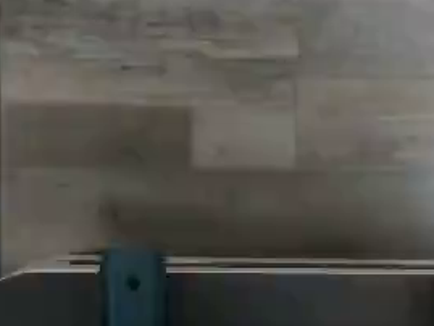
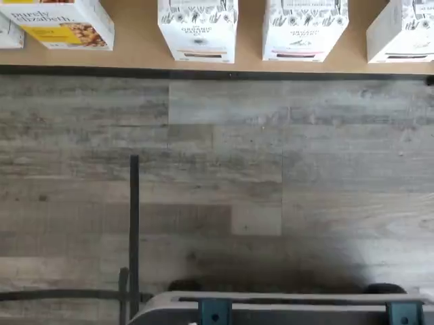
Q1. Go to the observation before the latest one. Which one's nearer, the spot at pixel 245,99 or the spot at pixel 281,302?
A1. Looks like the spot at pixel 281,302.

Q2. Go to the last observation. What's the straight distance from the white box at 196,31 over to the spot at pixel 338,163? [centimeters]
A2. About 40.6 centimeters.

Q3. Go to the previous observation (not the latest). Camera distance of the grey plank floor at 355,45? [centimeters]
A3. 98.2 centimeters, roughly.

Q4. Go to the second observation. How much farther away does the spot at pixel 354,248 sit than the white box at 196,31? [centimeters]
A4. The spot at pixel 354,248 is 18.7 centimeters farther back.

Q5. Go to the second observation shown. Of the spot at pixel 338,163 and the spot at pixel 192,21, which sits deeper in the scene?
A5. I think the spot at pixel 338,163.

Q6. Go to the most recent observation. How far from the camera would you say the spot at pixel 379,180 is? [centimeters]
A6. It's roughly 85.7 centimeters from the lens.

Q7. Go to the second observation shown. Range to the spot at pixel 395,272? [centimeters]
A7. The spot at pixel 395,272 sits about 84.2 centimeters away.

